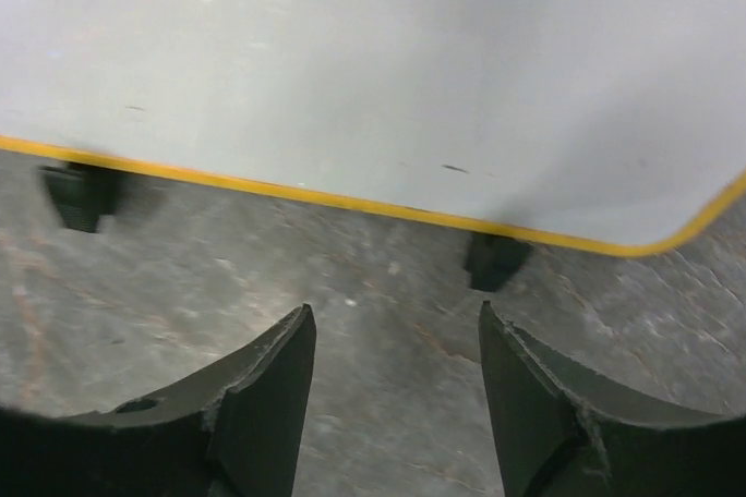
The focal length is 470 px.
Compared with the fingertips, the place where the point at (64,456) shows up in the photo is lower.
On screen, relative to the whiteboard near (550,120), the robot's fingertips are lower.
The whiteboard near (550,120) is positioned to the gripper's right.
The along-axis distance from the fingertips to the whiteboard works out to 1.7 inches.
